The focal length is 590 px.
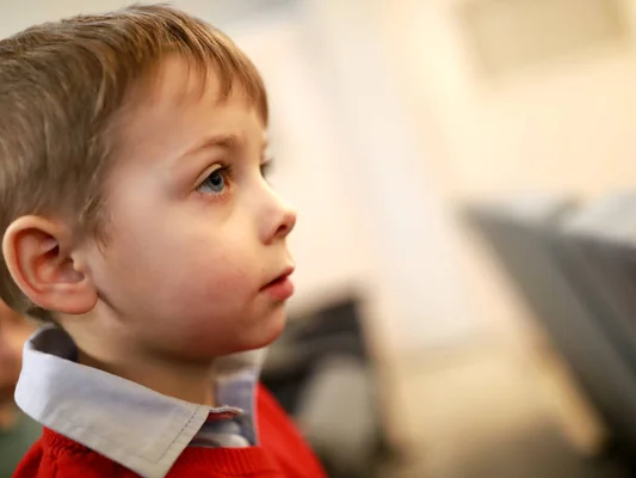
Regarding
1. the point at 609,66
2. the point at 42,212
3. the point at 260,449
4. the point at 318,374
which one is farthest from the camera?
the point at 609,66

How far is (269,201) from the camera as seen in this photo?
0.46m

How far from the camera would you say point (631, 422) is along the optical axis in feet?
4.11

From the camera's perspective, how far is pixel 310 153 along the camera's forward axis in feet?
10.9

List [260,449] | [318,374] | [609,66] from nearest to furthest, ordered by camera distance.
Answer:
[260,449] → [318,374] → [609,66]

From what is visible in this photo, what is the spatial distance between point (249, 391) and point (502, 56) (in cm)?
294

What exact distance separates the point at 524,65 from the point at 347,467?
247 centimetres

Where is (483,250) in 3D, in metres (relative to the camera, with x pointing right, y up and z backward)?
(0.71, -0.05, -2.52)

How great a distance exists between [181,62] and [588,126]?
266cm

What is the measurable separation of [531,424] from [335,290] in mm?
1004

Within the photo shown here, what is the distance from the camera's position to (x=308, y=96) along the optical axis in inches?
129

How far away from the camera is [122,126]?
416 mm

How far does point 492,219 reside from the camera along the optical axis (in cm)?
165

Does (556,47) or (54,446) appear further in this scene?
(556,47)

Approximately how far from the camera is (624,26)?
274 centimetres

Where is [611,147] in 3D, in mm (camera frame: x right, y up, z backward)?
(968, 301, -1928)

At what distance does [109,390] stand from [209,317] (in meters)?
0.10

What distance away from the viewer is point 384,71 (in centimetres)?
322

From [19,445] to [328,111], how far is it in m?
2.97

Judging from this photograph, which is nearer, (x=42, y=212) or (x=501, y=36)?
(x=42, y=212)

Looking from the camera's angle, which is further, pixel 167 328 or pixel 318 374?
pixel 318 374

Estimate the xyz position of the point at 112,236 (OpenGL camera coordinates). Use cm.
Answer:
(-15, 0, -43)

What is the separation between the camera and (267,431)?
0.61 metres
